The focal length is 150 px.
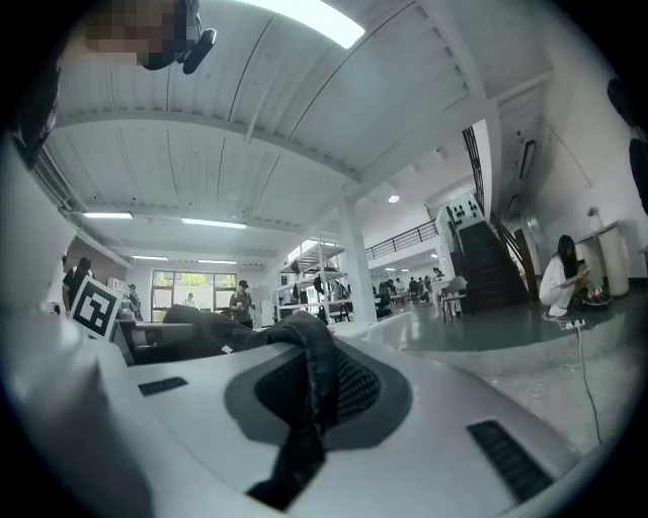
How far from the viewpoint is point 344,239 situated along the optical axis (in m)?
2.390

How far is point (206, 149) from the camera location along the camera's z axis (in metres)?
1.352

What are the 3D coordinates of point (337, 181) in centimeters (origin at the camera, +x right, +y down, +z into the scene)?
(18.6, -131.8, 237.6)

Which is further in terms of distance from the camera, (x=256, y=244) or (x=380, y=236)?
(x=380, y=236)

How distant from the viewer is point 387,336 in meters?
0.865

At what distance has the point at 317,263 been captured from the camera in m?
3.185

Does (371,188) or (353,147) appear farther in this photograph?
(371,188)

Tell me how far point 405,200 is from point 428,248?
112.40 inches

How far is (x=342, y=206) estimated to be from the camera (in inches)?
97.66

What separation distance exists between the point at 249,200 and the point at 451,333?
396.4cm

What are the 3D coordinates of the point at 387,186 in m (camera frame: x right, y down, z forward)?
(3.209, -3.898, 7.283)

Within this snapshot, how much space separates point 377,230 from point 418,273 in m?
3.347

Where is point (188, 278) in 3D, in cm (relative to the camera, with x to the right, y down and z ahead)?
(-492.3, 66.2, 433.2)

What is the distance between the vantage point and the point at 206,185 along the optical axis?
1899 millimetres

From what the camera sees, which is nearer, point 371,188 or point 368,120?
point 368,120

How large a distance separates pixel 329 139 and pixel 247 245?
3.772 meters

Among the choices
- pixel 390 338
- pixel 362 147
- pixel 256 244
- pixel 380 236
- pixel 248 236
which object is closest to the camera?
pixel 390 338

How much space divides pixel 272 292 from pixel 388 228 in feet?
22.244

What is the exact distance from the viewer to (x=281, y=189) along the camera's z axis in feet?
7.845

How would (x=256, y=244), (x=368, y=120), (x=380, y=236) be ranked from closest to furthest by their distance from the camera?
(x=368, y=120) → (x=256, y=244) → (x=380, y=236)

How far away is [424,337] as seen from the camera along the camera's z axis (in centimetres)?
196.0

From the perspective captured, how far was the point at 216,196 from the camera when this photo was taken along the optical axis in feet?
7.178

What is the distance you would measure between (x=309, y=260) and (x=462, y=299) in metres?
3.192
